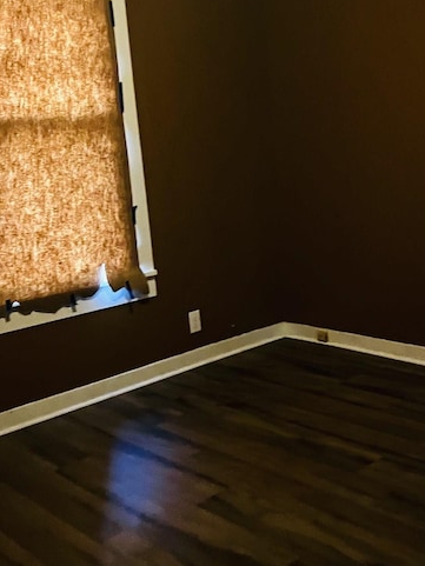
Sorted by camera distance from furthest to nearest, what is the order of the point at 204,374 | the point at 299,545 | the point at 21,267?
the point at 204,374 → the point at 21,267 → the point at 299,545

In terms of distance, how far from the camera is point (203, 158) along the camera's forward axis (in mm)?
4187

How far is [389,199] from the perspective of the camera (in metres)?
3.94

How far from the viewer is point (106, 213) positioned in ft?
12.3

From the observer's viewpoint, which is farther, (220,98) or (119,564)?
(220,98)

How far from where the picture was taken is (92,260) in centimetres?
372

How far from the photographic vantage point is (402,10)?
12.1ft

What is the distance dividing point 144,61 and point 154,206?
0.71m

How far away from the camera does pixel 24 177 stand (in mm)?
3457

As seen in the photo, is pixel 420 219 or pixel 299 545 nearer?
pixel 299 545

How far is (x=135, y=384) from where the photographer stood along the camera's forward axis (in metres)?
4.01

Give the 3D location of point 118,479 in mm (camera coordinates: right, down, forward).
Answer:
(-357, 745, 2993)

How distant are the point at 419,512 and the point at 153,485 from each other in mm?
960

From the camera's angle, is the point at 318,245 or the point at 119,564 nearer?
the point at 119,564

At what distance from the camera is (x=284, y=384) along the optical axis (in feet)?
12.7

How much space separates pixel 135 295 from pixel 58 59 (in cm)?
118

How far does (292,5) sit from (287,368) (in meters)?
1.93

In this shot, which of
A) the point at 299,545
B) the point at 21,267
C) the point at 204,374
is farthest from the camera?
the point at 204,374

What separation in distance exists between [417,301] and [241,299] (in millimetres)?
1008

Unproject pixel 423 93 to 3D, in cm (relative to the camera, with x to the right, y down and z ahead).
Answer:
(99, -89, 368)

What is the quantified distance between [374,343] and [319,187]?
89 cm

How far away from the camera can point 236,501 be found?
2718 mm

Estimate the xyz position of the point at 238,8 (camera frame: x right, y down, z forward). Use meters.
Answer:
(0.14, -1.49, 4.27)
